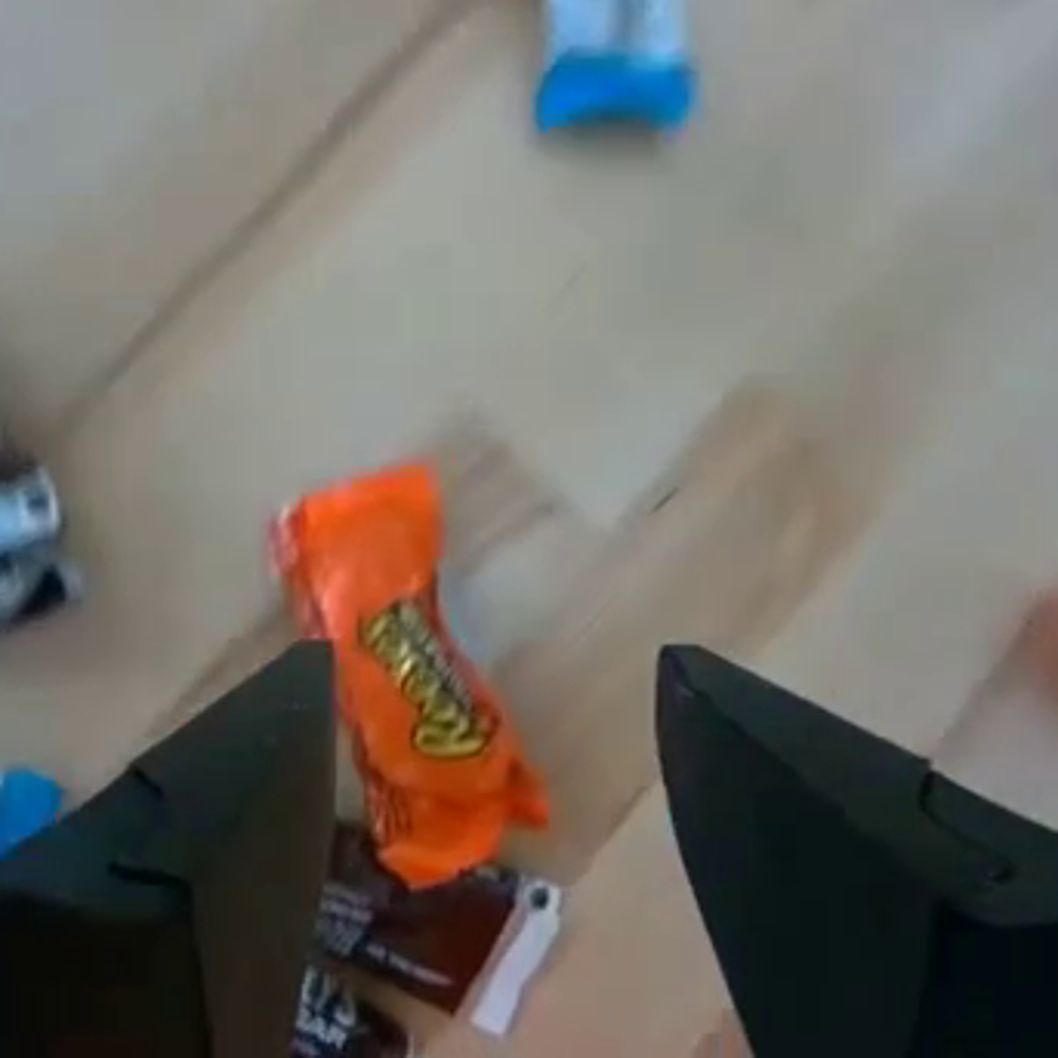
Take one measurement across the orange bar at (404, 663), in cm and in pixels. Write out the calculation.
True size ~ 8.0 cm
Edge pixels: (342, 484), (476, 869)
Size in pixels = sqrt((476 - 342)**2 + (869 - 484)**2) = 408 px
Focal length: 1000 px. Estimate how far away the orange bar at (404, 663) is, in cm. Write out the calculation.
Depth = focal length * true size / size in pixels = 1000 * 8.0 / 408 = 19.6 cm
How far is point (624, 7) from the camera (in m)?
0.208
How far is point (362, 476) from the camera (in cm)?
20.6
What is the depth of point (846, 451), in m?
0.223
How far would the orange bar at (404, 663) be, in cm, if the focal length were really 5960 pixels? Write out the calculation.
Depth = focal length * true size / size in pixels = 5960 * 8.0 / 408 = 116.9 cm
